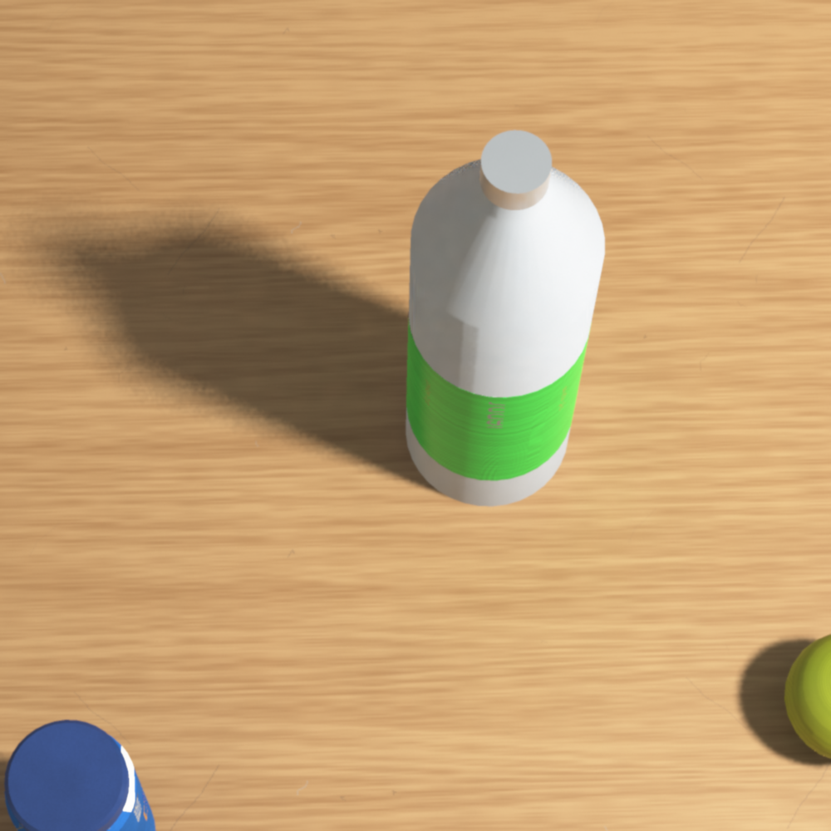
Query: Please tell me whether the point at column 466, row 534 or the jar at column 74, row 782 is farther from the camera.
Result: point at column 466, row 534
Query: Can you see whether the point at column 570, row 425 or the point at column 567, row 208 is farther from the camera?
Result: point at column 570, row 425
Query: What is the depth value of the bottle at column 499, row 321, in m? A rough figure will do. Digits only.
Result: 1.1
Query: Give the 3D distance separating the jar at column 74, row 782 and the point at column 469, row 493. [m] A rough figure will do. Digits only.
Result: 0.3
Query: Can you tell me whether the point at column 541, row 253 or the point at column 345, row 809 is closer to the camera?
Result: point at column 541, row 253
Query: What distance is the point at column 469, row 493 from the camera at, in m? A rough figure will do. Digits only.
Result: 1.3
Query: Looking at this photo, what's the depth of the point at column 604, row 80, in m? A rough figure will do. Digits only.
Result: 1.4
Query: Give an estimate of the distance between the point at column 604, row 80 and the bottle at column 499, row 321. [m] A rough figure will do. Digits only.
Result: 0.4
